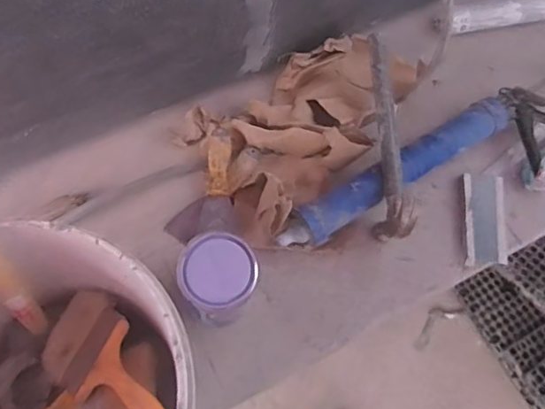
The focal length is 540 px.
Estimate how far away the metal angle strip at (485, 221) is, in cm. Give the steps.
Edges: (483, 174), (486, 267)
Actual size parallel to the image plane ≈ 13.9 cm
Size in the image = √((486 − 483)² + (267 − 174)²) = 93 px
Distance = focal length × actual size ÷ size in the image = 540 × 13.9 ÷ 93 = 80.7 cm
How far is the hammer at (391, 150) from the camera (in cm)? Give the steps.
Edges: (379, 37), (384, 240)
Actual size parallel to the image plane ≈ 30.2 cm
Size in the image = √((384 − 379)² + (240 − 37)²) = 203 px
Distance = focal length × actual size ÷ size in the image = 540 × 30.2 ÷ 203 = 80.3 cm
